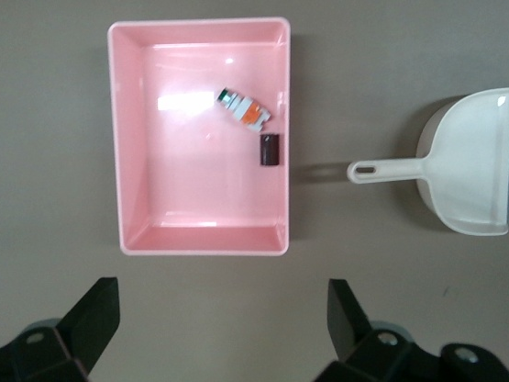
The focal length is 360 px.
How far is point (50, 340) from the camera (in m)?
0.103
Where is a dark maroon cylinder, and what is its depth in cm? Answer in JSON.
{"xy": [269, 149], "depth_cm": 55.5}
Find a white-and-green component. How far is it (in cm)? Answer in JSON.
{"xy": [243, 109], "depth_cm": 56.2}
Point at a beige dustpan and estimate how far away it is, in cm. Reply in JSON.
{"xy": [467, 161], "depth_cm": 57.0}
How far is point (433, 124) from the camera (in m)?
0.558
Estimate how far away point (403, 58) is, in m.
0.561
